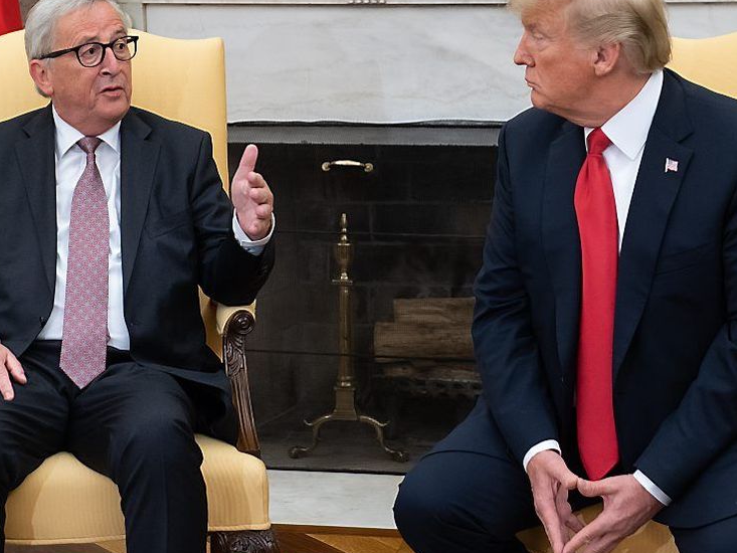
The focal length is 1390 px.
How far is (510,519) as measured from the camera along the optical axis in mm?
2105

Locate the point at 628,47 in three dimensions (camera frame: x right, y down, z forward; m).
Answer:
(0.39, -0.34, 2.07)

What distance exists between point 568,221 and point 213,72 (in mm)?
1032

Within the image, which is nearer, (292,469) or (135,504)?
(135,504)

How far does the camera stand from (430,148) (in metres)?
3.69

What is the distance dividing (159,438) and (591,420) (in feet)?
2.25

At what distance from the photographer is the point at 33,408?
7.71ft

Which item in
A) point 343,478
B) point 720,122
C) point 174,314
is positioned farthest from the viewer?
point 343,478

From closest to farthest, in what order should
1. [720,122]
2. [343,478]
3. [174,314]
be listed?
[720,122], [174,314], [343,478]

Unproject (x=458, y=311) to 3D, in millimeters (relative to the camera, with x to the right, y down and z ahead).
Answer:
(250, 96, 3852)

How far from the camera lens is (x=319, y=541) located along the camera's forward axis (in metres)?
3.29

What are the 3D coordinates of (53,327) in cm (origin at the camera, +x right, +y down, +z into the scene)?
(-57, 9, 252)

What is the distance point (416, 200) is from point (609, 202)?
5.57 ft

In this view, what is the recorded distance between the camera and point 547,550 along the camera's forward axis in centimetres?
213

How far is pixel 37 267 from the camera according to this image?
8.29 ft

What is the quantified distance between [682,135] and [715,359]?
0.34 meters

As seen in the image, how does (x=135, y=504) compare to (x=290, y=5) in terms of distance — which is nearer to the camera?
(x=135, y=504)

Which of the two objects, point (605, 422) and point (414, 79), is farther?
point (414, 79)

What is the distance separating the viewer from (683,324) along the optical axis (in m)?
2.08

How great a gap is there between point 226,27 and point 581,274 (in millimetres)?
2103

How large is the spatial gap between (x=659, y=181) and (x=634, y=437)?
1.27ft

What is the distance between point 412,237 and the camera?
12.6 ft

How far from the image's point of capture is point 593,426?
2.13 meters
